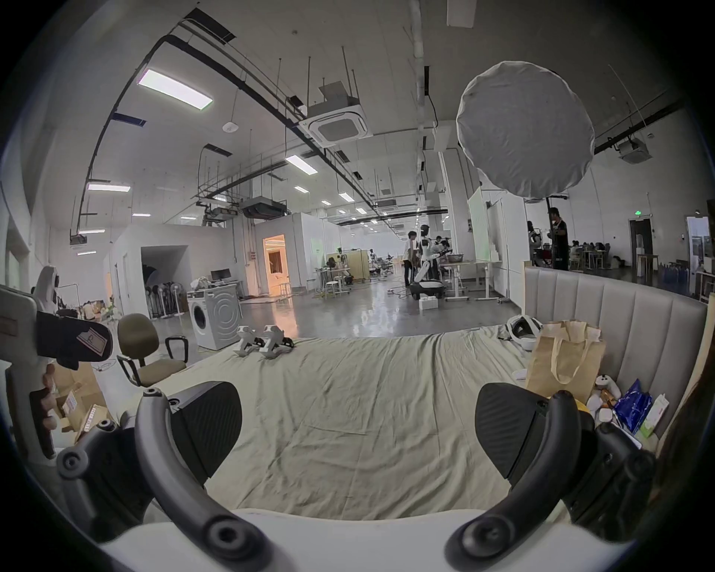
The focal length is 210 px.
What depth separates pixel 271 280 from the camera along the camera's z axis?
25.300 ft

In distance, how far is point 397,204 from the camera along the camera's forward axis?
25.140ft

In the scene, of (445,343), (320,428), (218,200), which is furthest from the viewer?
(218,200)

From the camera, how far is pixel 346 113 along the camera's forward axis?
2.532 m

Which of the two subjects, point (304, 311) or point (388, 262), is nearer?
point (304, 311)

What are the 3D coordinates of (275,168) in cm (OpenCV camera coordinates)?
(-212.9, -307.7, 471.9)

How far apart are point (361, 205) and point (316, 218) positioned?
1.837 meters

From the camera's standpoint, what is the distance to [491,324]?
237.5 cm

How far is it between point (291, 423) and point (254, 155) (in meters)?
7.828

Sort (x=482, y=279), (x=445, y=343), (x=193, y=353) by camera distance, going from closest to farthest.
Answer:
(x=445, y=343) < (x=193, y=353) < (x=482, y=279)

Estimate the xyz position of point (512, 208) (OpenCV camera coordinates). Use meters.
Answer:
(2.256, -1.128, 2.401)

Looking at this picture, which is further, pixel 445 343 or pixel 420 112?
pixel 420 112

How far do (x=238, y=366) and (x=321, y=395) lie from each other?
573mm

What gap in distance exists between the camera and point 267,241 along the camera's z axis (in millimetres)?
7808

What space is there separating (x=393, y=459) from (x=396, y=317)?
3076mm

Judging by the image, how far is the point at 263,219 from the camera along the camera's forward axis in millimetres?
7778

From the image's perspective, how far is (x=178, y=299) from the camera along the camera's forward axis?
17.769 ft

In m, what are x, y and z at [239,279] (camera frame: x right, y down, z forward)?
(-4.563, -0.258, 7.381)

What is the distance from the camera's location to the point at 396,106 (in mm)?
4411

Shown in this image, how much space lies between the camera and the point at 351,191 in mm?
7699

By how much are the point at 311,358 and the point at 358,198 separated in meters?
7.716

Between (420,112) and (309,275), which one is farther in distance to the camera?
(309,275)

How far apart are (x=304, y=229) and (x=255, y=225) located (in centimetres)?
233.5
